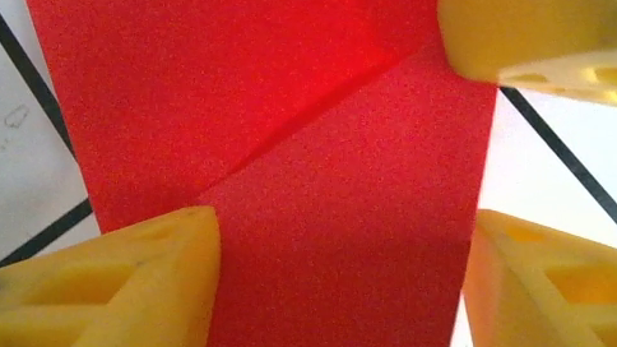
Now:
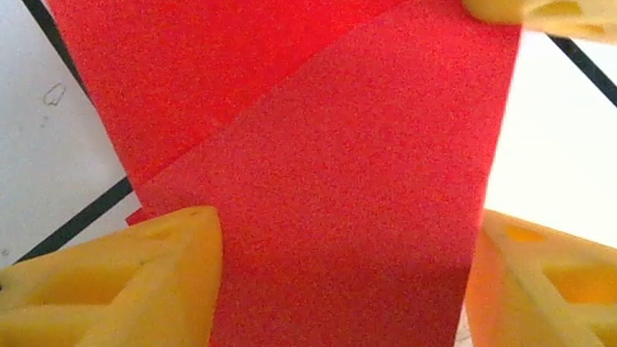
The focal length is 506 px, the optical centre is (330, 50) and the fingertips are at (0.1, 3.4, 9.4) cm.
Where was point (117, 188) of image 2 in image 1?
[78, 209]
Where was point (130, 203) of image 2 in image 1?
[90, 224]
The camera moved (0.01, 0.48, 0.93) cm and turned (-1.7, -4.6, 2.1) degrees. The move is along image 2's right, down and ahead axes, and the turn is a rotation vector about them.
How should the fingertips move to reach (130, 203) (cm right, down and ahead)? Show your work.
Same point in image 1: (90, 224)
Lens distortion: small
With the camera's turn undone = (90, 224) rotated by (1.7, 4.6, -2.1) degrees = (146, 210)
Disparity in x = 146 - 130 = 16 px
Pixels from centre = 146 - 330 = -184 px
Depth = (focal length × move right - pixels from centre × move ahead) / disparity = (506 × 0.01 - (-184) × 0.93) / 16 = (5.06 - (-171.12)) / 16 = 176.18 / 16 = 11.0 cm
Right of the camera = (x - centre x) × depth / focal length = (130 - 330) × 11.0 / 506 = -4.3 cm
Down from the camera = (y - centre y) × depth / focal length = (203 - 50) × 11.0 / 506 = 3.3 cm
Offset = (right, down, depth) - fingertips = (-4.3, 3.3, 11.0) - (0.1, 3.4, 9.4) = (-4.4, -0.1, 1.6) cm
Between the fingers? maybe
